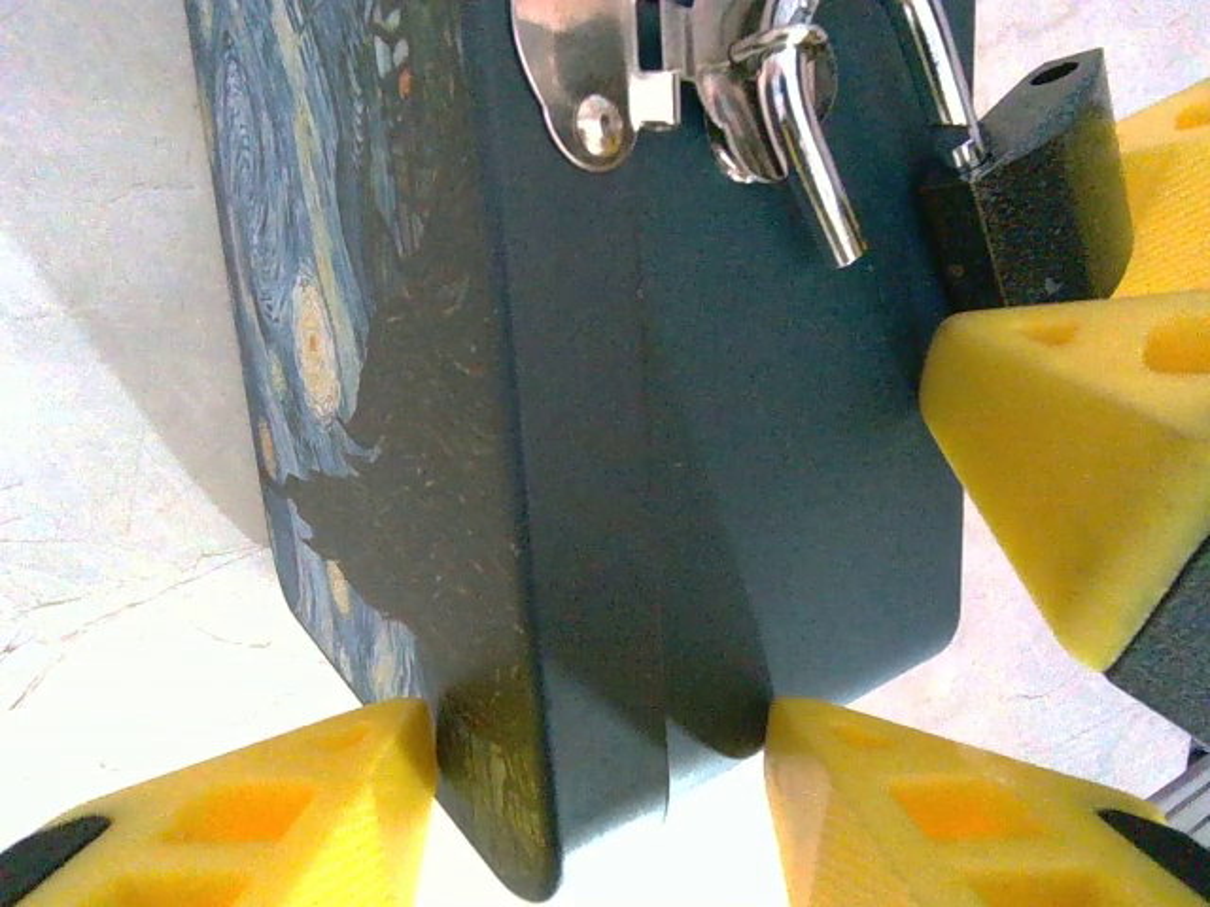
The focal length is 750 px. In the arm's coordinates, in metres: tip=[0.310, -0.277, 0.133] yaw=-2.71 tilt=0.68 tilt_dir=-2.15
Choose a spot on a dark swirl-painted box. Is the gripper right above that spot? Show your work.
Dark swirl-painted box: pixel (607, 482)
Spot straight below the gripper: (600, 736)
Gap right in the image: about -0.011 m
Gap up in the image: about 0.035 m
Image right, in the arm's axes = (cos(yaw), sin(yaw)) = (cos(-2.71), sin(-2.71)) = (-0.908, -0.418)
Image up, in the arm's axes = (-sin(yaw), cos(yaw)) = (0.418, -0.908)
Move = gap right * image right + gap up * image up = -0.011 * (-0.908, -0.418) + 0.035 * (0.418, -0.908) = (0.025, -0.027) m
New position = tip + move = (0.310, -0.277) + (0.025, -0.027) = (0.335, -0.304) m
Length of the move = sqrt(0.025^2 + (-0.027)^2) = 0.037 m
Lined up (within 0.02 m)? 0.037 >= 0.02, so no
